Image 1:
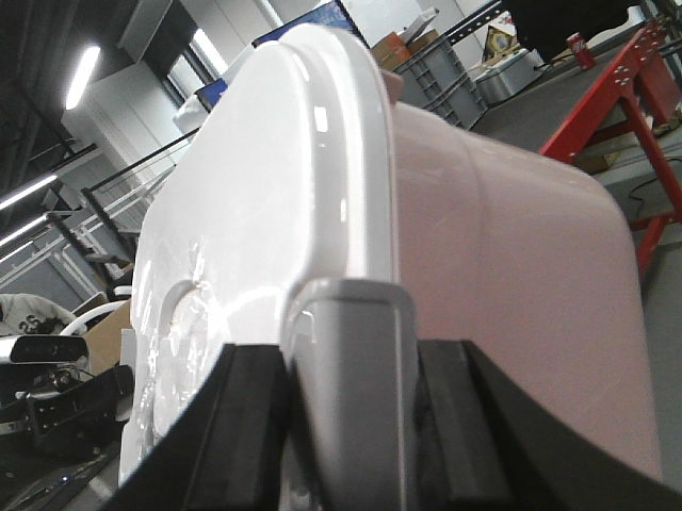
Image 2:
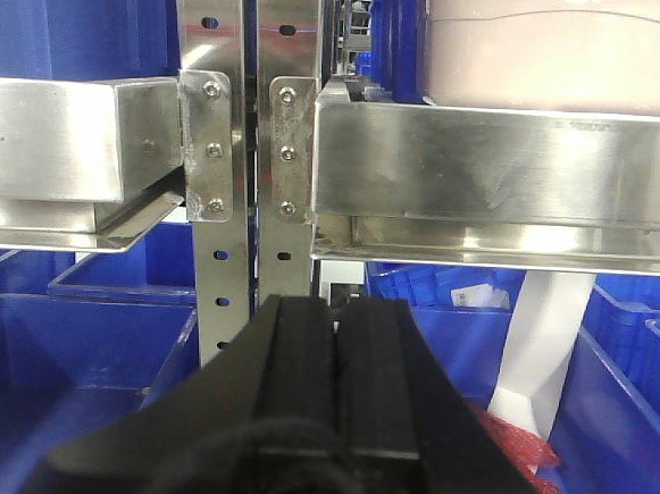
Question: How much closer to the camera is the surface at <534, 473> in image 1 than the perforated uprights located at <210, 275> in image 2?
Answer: 440 millimetres

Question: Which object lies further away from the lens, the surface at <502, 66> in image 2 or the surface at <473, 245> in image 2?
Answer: the surface at <502, 66> in image 2

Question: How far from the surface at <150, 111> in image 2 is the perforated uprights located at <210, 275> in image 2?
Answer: 186 millimetres

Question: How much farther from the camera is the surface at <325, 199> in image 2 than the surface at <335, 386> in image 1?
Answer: 231 millimetres

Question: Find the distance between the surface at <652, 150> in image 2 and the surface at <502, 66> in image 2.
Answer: 227 millimetres

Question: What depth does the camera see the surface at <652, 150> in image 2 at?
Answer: 315 millimetres

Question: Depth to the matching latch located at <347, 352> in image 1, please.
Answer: 95 millimetres

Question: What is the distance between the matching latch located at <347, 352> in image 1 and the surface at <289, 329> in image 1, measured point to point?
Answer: 17 millimetres

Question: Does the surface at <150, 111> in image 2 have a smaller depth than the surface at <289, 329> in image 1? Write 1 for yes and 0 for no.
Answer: 0

